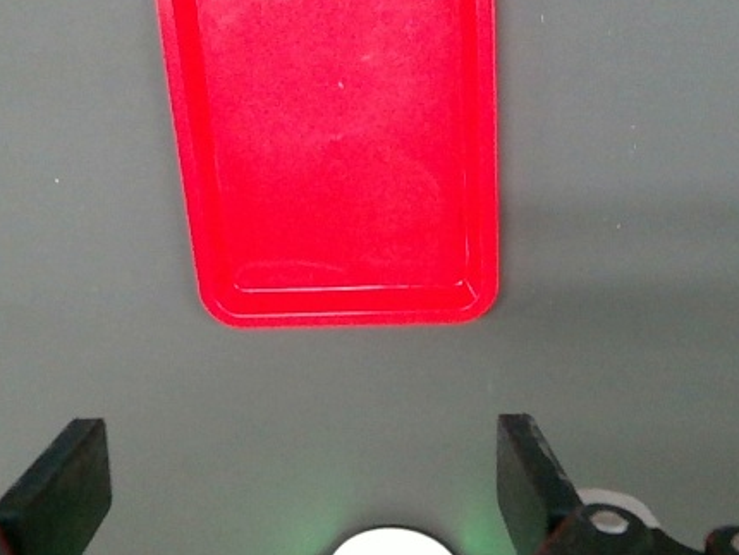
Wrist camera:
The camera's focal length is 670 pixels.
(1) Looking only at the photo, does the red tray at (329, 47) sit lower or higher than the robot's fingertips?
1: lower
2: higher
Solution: 2
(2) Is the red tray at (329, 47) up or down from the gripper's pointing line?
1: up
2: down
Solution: 1
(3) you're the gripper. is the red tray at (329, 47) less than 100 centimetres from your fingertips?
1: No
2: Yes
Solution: 2
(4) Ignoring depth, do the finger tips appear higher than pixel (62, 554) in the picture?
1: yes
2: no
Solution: 1
